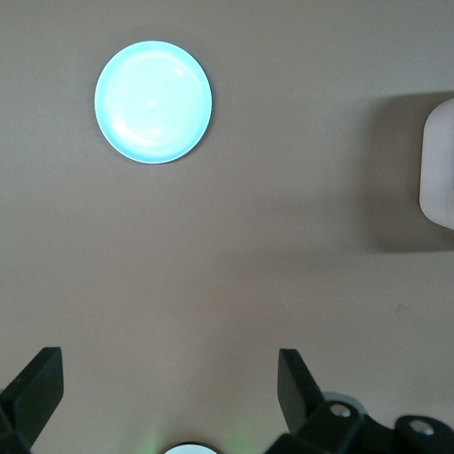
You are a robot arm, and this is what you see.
**Question:** Scanning the photo from its right edge to its left, does the centre come before or after the blue plate at 152,102?
**Answer:** Before

**Question:** To move the blue plate at 152,102 farther from the middle of the picture, which way would it have to go, right or left?
**Answer:** Left

